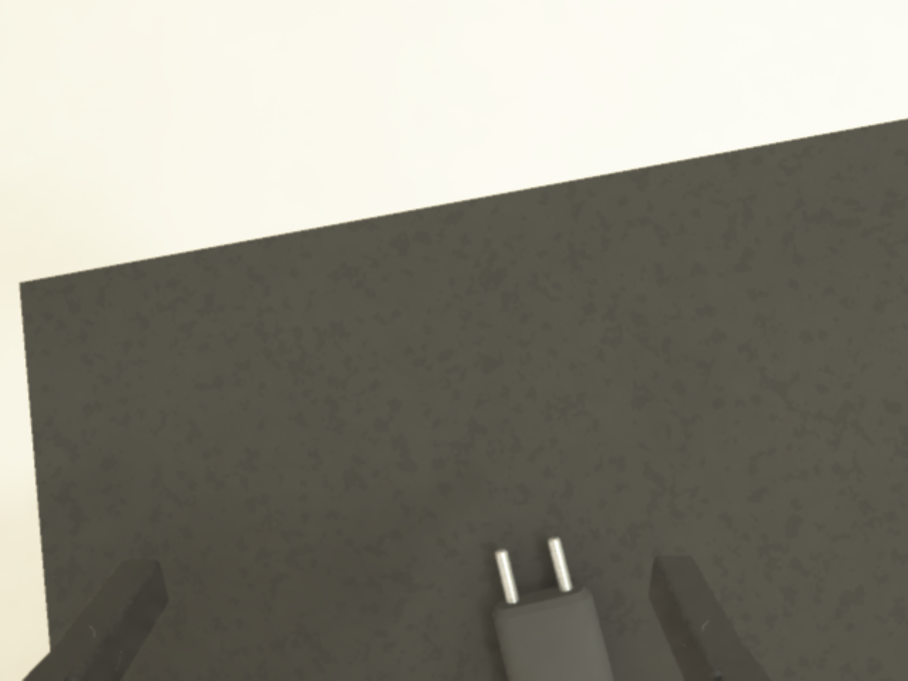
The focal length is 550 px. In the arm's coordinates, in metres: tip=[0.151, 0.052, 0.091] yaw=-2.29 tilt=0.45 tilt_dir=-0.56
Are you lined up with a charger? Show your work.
Charger: at (549, 627)
Going straight down, the gripper lands at: (443, 502)
Offset right in the image ≈ 0.037 m
Offset up in the image ≈ -0.038 m
Image right, in the arm's axes = (cos(yaw), sin(yaw)) = (cos(-2.29), sin(-2.29)) = (-0.659, -0.752)
Image up, in the arm's axes = (-sin(yaw), cos(yaw)) = (0.752, -0.659)
Move = offset right · image right + offset up · image up = 0.037 · (-0.659, -0.752) + (-0.038) · (0.752, -0.659) = (-0.053, -0.003) m
Goal = tip + move = (0.151, 0.052) + (-0.053, -0.003) = (0.098, 0.049) m
Length of the move = √((-0.053)² + (-0.003)²) = 0.053 m
Lined up (within 0.02 m)? 0.053 ≥ 0.02, so no
